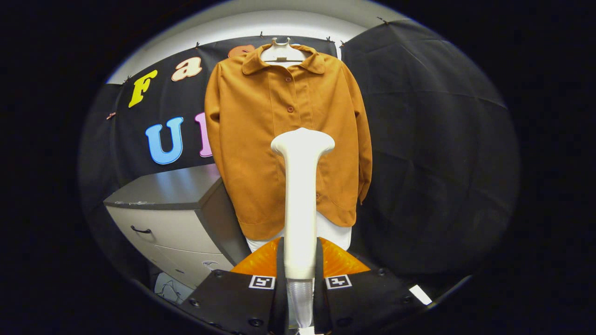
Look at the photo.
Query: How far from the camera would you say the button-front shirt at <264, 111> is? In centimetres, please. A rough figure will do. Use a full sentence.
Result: The depth at the button-front shirt at <264, 111> is 34 centimetres.
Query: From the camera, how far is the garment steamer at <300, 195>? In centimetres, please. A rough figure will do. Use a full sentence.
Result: Seen from the camera, the garment steamer at <300, 195> lies at a depth of 14 centimetres.
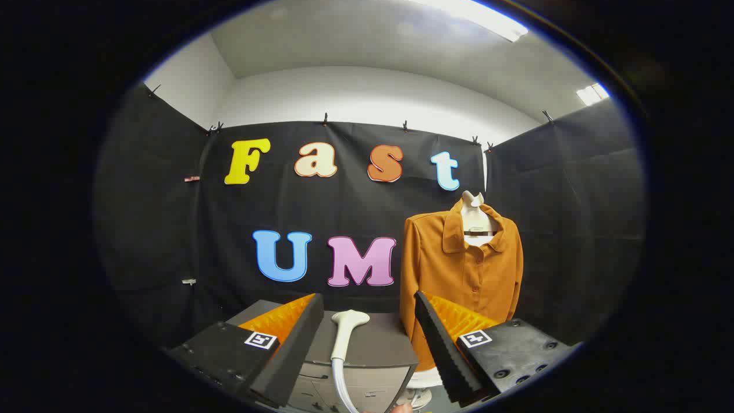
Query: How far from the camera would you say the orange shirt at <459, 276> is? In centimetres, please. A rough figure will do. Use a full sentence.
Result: The depth at the orange shirt at <459, 276> is 45 centimetres.
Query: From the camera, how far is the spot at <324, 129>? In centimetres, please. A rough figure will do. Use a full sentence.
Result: Seen from the camera, the spot at <324, 129> lies at a depth of 106 centimetres.
